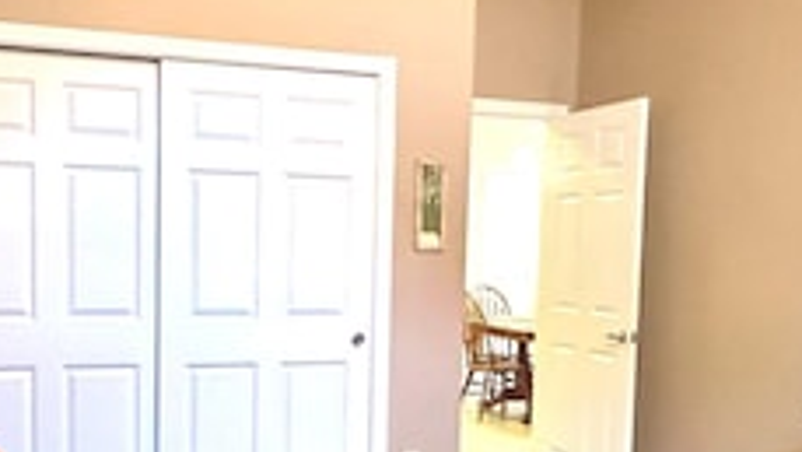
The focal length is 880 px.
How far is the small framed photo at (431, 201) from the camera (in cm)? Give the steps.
Endpoints: (431, 161), (429, 252)
True size ≈ 38.1 cm
Size in the image = sqrt((431 - 429)^2 + (252 - 161)^2) = 91 px
Depth = focal length * true size / size in the image = 880 * 38.1 / 91 = 368.4 cm
